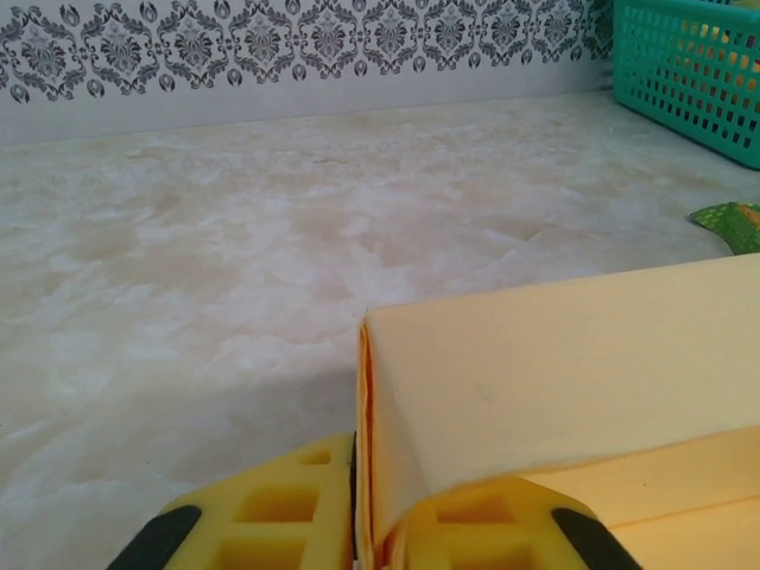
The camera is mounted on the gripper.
In the image, the sideways direction away from the teal basket at pixel 686,54 for the gripper is left.
In image terms, the vertical direction the teal basket at pixel 686,54 must move to reach the green snack packet at pixel 734,222 is down.
Increasing the gripper's distance from the green snack packet at pixel 734,222 requires a lateral move to the left.
